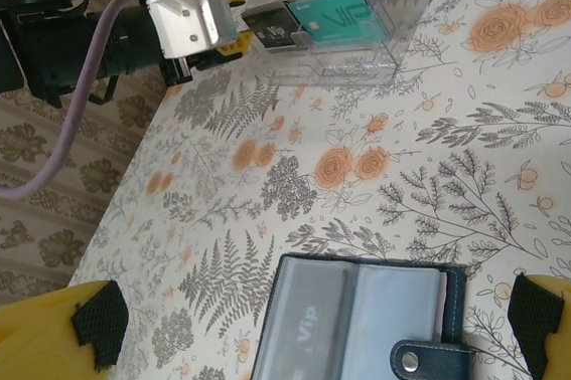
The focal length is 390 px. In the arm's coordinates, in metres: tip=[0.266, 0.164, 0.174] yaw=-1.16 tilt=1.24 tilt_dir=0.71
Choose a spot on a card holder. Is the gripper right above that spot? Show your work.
Card holder: at (352, 323)
Where the gripper would land: (533, 378)
Error right in the image ~ -0.096 m
Error up in the image ~ 0.042 m
Image right, in the arm's axes = (cos(yaw), sin(yaw)) = (cos(-1.16), sin(-1.16)) = (0.399, -0.917)
Image up, in the arm's axes = (-sin(yaw), cos(yaw)) = (0.917, 0.399)
Move = error right * image right + error up * image up = -0.096 * (0.399, -0.917) + 0.042 * (0.917, 0.399) = (0.000, 0.105) m
Target = tip + move = (0.266, 0.164) + (0.000, 0.105) = (0.266, 0.269) m
Distance to move = sqrt(0.000**2 + 0.105**2) = 0.105 m
Lined up (within 0.02 m)? 0.105 >= 0.02, so no
